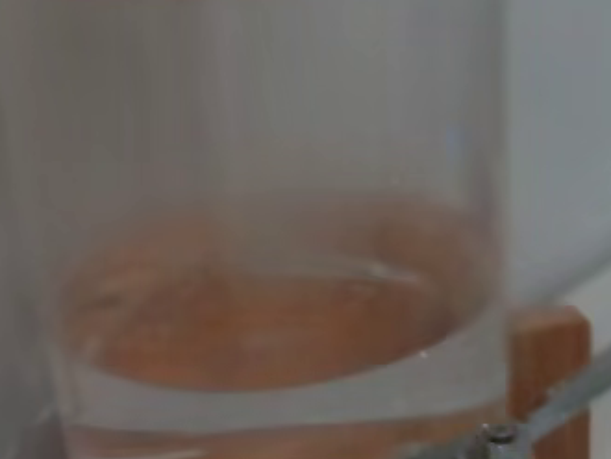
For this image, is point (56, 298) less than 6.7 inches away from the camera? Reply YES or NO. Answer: NO
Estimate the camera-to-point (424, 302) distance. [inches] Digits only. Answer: 14.6
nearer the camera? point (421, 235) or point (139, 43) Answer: point (139, 43)
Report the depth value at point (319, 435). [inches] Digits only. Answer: 14.3
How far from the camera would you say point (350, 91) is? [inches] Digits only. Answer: 13.0
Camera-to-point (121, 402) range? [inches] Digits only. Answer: 14.6
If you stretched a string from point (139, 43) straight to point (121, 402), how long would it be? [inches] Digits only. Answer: 4.8
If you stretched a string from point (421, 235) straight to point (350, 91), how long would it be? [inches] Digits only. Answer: 2.5
